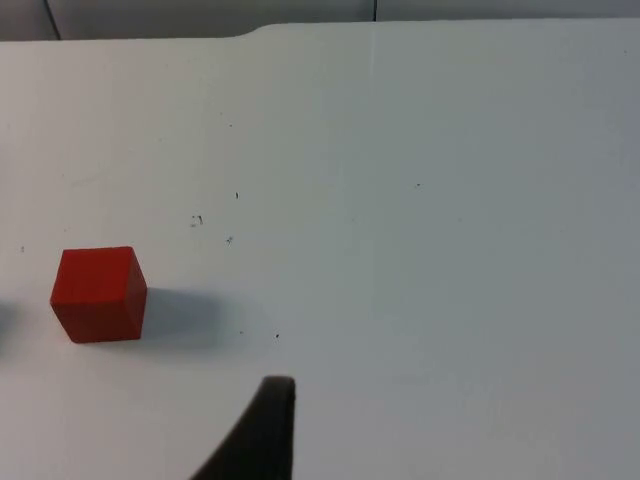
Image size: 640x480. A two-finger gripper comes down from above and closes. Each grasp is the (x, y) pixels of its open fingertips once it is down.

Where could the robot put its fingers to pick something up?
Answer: [[44, 328], [151, 262]]

